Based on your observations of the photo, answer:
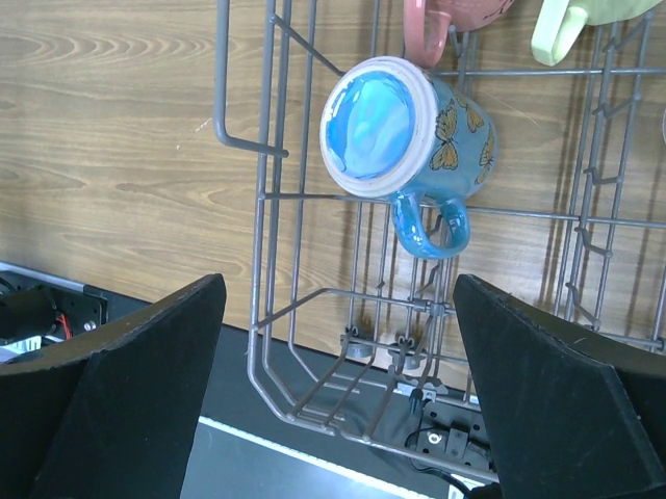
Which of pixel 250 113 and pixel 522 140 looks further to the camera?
pixel 250 113

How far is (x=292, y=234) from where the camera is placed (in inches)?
16.72

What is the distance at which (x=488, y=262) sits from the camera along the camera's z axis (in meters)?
0.34

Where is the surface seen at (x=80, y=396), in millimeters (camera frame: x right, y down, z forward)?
(-46, 26, 73)

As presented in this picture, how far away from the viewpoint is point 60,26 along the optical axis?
1.721 ft

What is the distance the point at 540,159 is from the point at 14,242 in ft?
2.15

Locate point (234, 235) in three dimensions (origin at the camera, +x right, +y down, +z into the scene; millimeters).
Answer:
(-113, -19, 448)

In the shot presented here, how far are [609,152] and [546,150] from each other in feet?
0.14

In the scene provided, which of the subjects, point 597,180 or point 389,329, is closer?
point 597,180

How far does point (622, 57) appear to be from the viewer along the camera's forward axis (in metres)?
0.29

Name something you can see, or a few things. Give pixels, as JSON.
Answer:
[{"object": "blue mug", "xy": [380, 130]}]

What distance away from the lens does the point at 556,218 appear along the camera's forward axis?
31.1cm

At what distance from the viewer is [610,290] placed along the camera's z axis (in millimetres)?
312

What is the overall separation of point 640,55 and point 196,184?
0.42m

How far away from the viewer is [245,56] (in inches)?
16.32

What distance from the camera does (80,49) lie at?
1.690 ft

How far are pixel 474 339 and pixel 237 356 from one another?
0.36m

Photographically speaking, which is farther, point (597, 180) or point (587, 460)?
point (597, 180)
